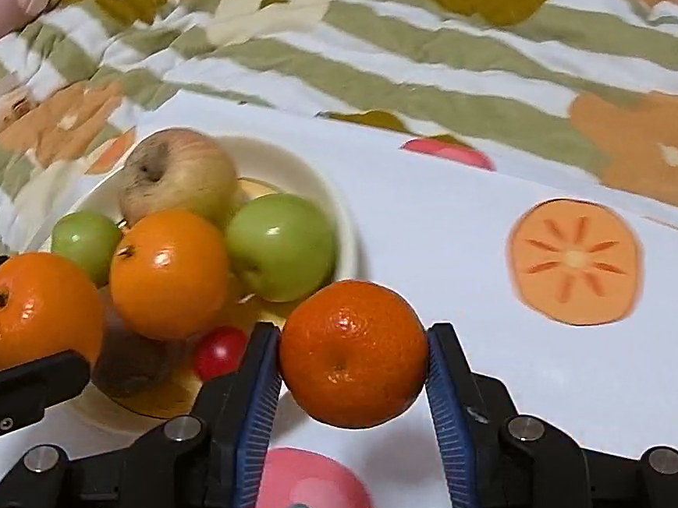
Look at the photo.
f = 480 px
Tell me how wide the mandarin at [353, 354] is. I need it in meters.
Close to 0.035 meters.
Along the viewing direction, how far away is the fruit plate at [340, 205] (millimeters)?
The camera is 246 millimeters from the fruit plate at [340, 205].
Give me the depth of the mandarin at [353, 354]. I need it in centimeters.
It's about 10.1 centimeters away.
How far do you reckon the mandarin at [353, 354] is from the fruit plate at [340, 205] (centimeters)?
About 14.9 centimeters, straight-line.
